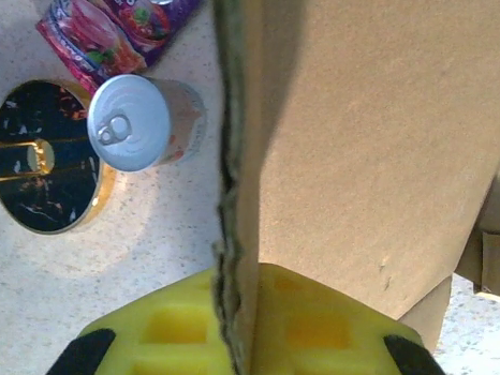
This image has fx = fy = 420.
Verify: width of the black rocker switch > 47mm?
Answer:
This image doesn't seem to have a black rocker switch in it.
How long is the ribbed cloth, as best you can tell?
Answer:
I can't tell, because I don't see any ribbed cloth.
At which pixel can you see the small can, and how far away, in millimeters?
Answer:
<142, 124>, 315mm
